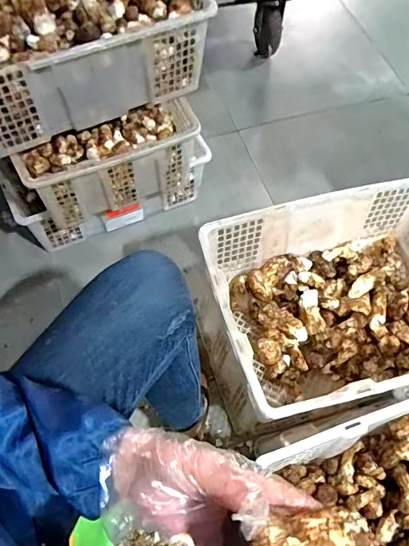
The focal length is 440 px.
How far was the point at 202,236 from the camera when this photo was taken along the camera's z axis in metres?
0.75

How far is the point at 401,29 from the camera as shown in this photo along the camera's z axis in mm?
1496

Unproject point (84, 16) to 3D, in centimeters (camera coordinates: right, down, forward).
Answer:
(-19.8, -41.8, 78.5)

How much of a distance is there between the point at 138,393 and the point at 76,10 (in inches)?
25.59

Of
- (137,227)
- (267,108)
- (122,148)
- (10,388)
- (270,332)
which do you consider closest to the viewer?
(10,388)

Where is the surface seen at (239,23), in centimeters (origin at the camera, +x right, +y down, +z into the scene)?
(10.0, -69.8, 134.0)

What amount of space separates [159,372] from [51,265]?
2.112 feet

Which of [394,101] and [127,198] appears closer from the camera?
[127,198]

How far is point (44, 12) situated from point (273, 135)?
2.179 feet

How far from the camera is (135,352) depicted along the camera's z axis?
52.1 centimetres

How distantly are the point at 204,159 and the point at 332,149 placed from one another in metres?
0.35

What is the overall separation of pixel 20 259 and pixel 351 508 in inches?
36.57

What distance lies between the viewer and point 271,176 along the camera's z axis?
120.7cm

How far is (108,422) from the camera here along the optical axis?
0.35 m

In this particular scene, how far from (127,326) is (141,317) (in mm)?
20

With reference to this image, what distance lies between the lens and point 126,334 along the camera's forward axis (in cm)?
51.9

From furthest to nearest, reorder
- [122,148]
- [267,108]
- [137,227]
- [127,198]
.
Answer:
[267,108] > [137,227] > [127,198] > [122,148]

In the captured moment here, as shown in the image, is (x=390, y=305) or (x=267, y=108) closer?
(x=390, y=305)

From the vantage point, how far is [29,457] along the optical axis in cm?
34.7

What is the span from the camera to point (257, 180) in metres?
1.21

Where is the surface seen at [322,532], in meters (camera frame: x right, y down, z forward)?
(0.084, 0.186, 0.294)

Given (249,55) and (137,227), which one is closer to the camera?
(137,227)

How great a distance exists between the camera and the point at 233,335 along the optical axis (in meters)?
0.66
